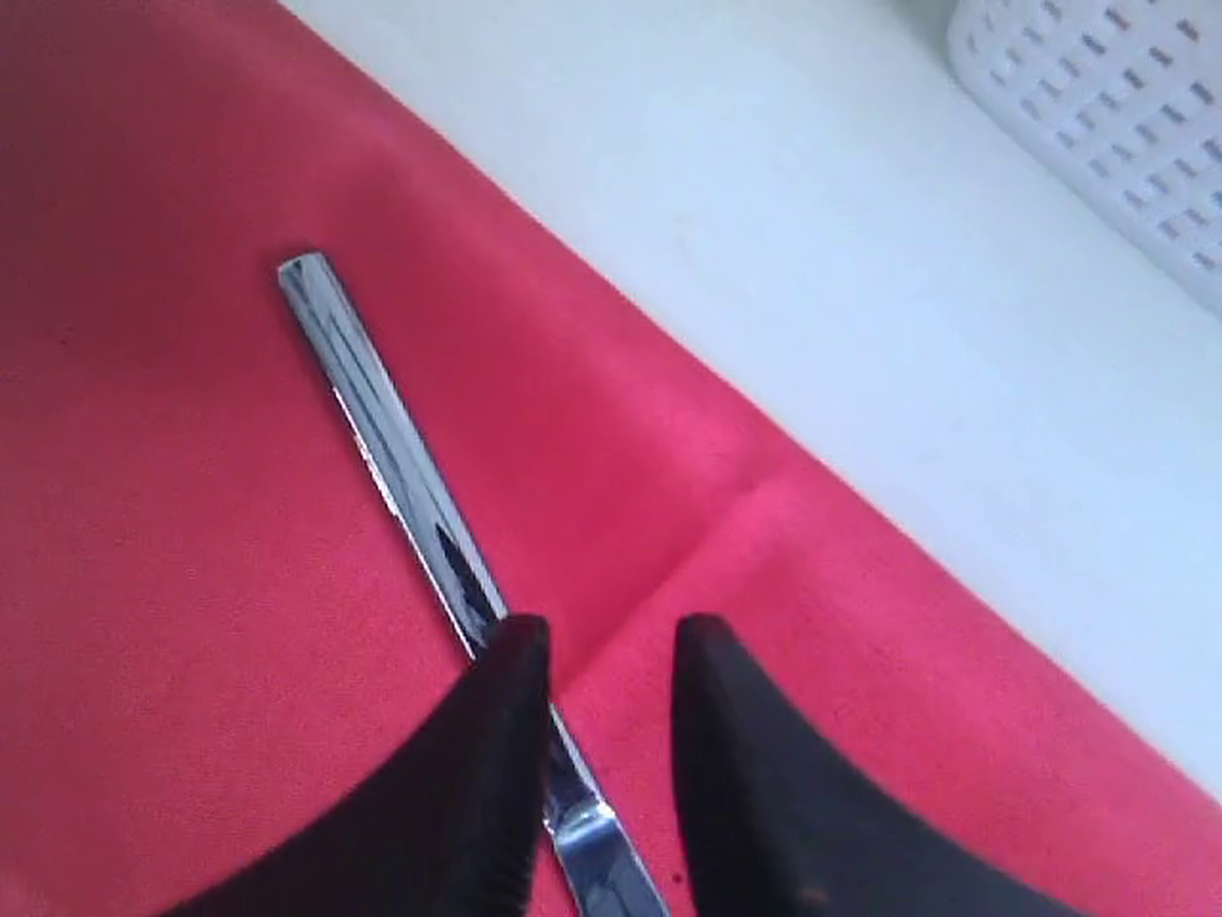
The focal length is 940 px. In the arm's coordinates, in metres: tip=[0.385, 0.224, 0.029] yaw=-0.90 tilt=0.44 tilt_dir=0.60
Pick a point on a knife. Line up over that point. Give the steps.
Knife: at (608, 879)
Going straight down, the gripper lands at: (603, 634)
Gap right in the picture ≈ 0.001 m
Gap up in the picture ≈ -0.039 m
Picture right, in the arm's axes = (cos(yaw), sin(yaw)) = (cos(-0.90), sin(-0.90)) = (0.622, -0.783)
Picture up, in the arm's axes = (-sin(yaw), cos(yaw)) = (0.783, 0.622)
Move = gap right × picture right + gap up × picture up = 0.001 × (0.622, -0.783) + (-0.039) × (0.783, 0.622) = (-0.030, -0.025) m
New position = tip + move = (0.385, 0.224) + (-0.030, -0.025) = (0.355, 0.199) m
Length of the move = √((-0.030)² + (-0.025)²) = 0.039 m
Already lined up (within 0.02 m)? 0.039 ≥ 0.02, so no
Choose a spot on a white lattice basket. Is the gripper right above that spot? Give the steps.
White lattice basket: at (1104, 86)
Going straight down, the gripper lands at: (603, 634)
Gap right in the picture ≈ 0.082 m
Gap up in the picture ≈ 0.094 m
Picture right, in the arm's axes = (cos(yaw), sin(yaw)) = (cos(-0.90), sin(-0.90)) = (0.622, -0.783)
Picture up, in the arm's axes = (-sin(yaw), cos(yaw)) = (0.783, 0.622)
Move = gap right × picture right + gap up × picture up = 0.082 × (0.622, -0.783) + 0.094 × (0.783, 0.622) = (0.125, -0.006) m
New position = tip + move = (0.385, 0.224) + (0.125, -0.006) = (0.510, 0.218) m
Length of the move = √(0.125² + (-0.006)²) = 0.125 m
Lined up (within 0.02 m)? 0.125 ≥ 0.02, so no
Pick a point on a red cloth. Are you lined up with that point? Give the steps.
Red cloth: at (226, 639)
Going straight down, the gripper lands at: (603, 634)
Gap right in the picture ≈ -0.063 m
Gap up in the picture ≈ -0.001 m
Picture right, in the arm's axes = (cos(yaw), sin(yaw)) = (cos(-0.90), sin(-0.90)) = (0.622, -0.783)
Picture up, in the arm's axes = (-sin(yaw), cos(yaw)) = (0.783, 0.622)
Move = gap right × picture right + gap up × picture up = -0.063 × (0.622, -0.783) + (-0.001) × (0.783, 0.622) = (-0.040, 0.049) m
New position = tip + move = (0.385, 0.224) + (-0.040, 0.049) = (0.345, 0.273) m
Length of the move = √((-0.040)² + 0.049²) = 0.063 m
Lined up (within 0.02 m)? 0.063 ≥ 0.02, so no
